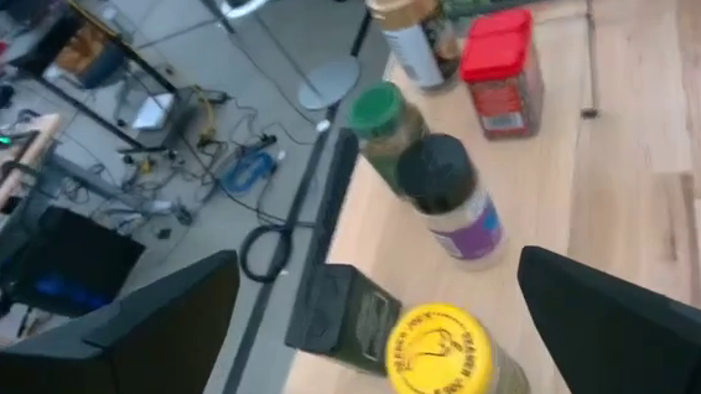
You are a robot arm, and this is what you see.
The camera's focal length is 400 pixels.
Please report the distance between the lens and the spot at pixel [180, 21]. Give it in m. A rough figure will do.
3.58
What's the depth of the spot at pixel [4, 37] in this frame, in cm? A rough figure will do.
202
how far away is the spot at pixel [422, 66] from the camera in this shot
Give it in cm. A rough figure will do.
38
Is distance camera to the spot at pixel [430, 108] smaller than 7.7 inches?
Nope.
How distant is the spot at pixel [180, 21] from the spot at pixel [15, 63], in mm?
1779
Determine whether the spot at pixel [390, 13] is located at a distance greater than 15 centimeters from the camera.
Yep.
